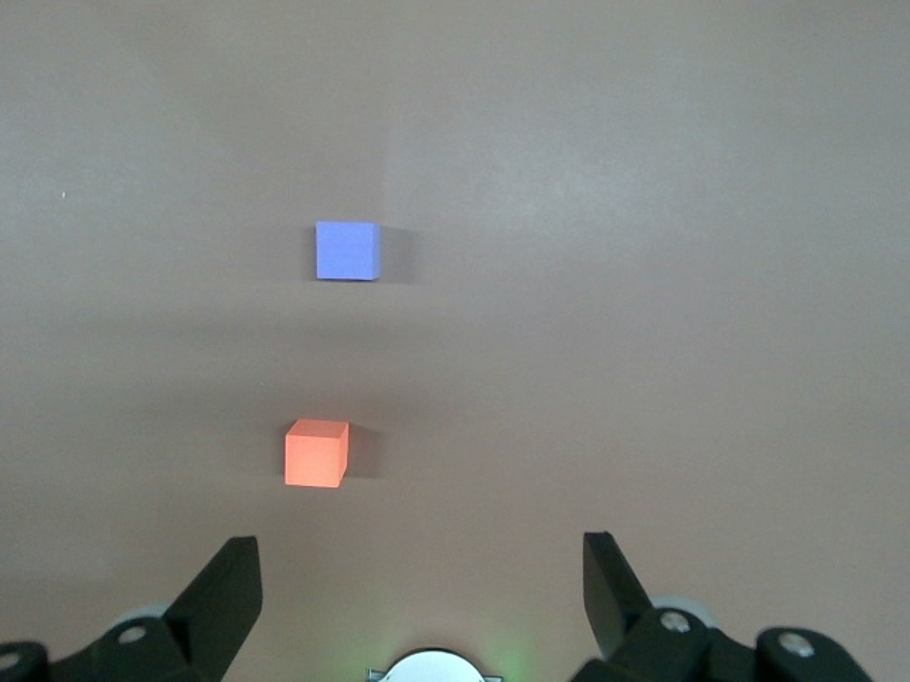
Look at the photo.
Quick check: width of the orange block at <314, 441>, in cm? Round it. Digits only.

7

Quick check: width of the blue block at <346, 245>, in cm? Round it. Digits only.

7

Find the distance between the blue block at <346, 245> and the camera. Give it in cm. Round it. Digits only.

58

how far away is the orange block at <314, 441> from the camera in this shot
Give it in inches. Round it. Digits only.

25

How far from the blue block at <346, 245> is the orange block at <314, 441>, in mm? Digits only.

224

